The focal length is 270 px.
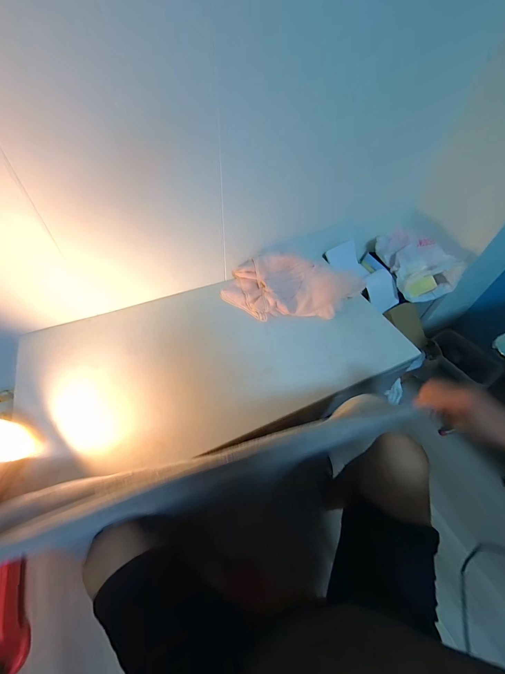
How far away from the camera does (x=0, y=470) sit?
0.453 metres

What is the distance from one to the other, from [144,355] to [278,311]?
0.392 m

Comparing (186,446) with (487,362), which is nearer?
(186,446)

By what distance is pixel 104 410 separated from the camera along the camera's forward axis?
2.022 feet

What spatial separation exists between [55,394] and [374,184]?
1.133 m

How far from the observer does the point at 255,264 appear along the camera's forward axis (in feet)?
2.715

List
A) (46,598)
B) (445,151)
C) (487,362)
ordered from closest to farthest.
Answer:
(46,598) < (445,151) < (487,362)

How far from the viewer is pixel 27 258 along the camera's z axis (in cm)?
90.8

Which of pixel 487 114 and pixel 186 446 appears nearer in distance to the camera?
pixel 186 446

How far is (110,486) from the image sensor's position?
39.6cm

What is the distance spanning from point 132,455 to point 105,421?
0.106m

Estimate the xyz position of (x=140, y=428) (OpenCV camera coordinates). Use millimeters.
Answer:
(-250, 205, 600)

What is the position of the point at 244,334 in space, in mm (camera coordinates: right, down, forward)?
(-24, -8, 770)

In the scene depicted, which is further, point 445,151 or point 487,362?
point 487,362

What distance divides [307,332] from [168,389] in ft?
1.302

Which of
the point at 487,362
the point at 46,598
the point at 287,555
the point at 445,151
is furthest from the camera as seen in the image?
the point at 487,362

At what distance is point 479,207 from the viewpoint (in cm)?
82.8

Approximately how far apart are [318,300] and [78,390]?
66.6 cm

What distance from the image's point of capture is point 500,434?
0.355 m

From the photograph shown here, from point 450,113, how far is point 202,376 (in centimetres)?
107.0

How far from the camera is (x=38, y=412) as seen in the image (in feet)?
1.953

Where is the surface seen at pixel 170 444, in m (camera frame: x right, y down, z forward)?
(-0.180, 0.236, 0.590)

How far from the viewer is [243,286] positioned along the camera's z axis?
838 millimetres
